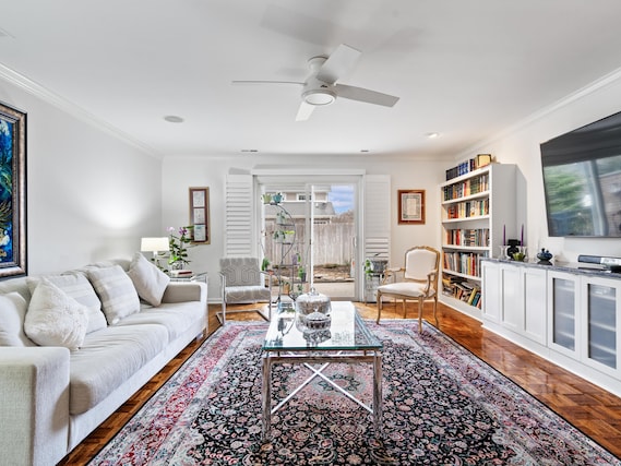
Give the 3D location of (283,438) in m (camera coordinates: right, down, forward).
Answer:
(-0.15, 1.13, 1.93)

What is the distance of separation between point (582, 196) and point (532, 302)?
104cm

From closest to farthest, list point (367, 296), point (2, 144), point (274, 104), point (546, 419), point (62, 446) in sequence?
point (62, 446), point (546, 419), point (2, 144), point (274, 104), point (367, 296)

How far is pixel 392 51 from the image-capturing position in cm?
244

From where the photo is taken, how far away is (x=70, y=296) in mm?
2604

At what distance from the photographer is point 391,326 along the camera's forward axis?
13.7ft

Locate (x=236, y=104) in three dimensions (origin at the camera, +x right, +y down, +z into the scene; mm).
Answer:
(-720, -1253, 3426)

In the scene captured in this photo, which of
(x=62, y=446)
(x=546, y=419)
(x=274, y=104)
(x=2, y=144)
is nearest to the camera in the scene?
(x=62, y=446)

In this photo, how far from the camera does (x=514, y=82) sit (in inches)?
116

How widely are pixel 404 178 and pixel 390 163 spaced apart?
13.6 inches

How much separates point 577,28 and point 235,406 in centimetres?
320

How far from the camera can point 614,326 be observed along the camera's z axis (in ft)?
7.93

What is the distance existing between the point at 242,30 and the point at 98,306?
233 cm

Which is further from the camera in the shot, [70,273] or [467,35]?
[70,273]

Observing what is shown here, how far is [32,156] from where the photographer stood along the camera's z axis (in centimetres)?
297

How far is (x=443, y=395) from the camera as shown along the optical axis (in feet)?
7.92

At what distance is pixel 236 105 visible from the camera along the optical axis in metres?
3.46

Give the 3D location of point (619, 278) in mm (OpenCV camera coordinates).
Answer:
(2071, 307, 2341)

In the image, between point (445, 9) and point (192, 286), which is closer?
point (445, 9)

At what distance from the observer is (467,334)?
12.8 feet

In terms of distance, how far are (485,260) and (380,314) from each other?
1.45 m

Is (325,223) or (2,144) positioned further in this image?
(325,223)

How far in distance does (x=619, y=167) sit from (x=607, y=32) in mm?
953
